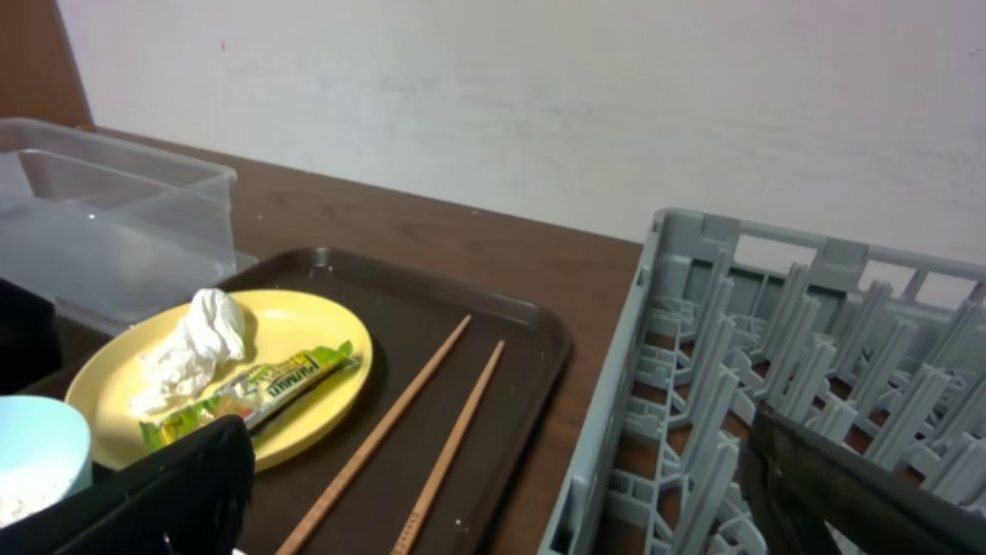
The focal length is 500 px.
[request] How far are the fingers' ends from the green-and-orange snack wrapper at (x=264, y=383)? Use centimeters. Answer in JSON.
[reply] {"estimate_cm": 27.9}
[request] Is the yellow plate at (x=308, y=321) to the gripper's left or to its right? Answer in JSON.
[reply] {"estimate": "left"}
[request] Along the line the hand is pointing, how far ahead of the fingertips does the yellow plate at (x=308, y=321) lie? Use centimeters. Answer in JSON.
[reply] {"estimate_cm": 28.1}
